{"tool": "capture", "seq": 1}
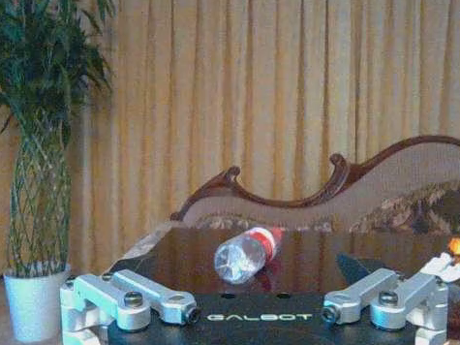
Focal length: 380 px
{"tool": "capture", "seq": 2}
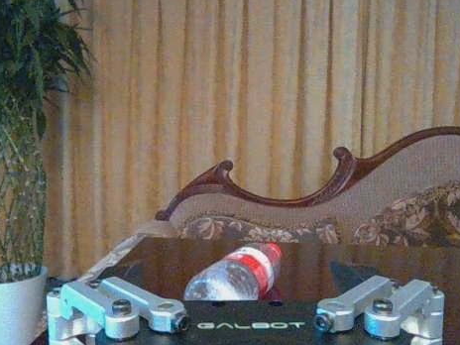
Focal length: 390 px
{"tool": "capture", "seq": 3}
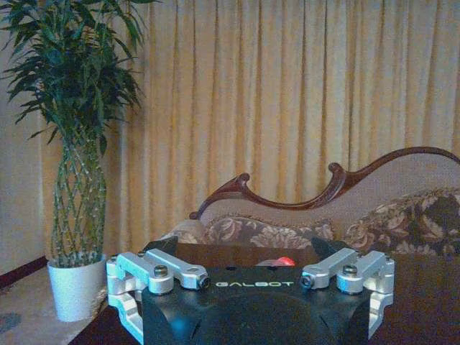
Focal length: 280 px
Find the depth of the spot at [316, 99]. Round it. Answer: About 2.2 meters from the camera.
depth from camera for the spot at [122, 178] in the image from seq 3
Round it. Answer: The camera is 2.4 meters from the spot at [122, 178] in the image from seq 3.
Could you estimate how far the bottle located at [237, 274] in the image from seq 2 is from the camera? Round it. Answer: Approximately 0.4 meters.
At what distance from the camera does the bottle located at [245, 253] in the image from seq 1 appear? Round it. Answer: It's 0.6 meters away.
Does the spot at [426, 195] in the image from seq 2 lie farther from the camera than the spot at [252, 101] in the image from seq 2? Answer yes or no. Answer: No.
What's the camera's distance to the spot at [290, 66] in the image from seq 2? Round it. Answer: Looks like 2.4 meters.
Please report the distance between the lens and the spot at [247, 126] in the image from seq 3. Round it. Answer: I'd say 2.3 meters.
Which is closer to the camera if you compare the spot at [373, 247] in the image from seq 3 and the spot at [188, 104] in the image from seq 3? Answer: Looks like the spot at [373, 247] in the image from seq 3.
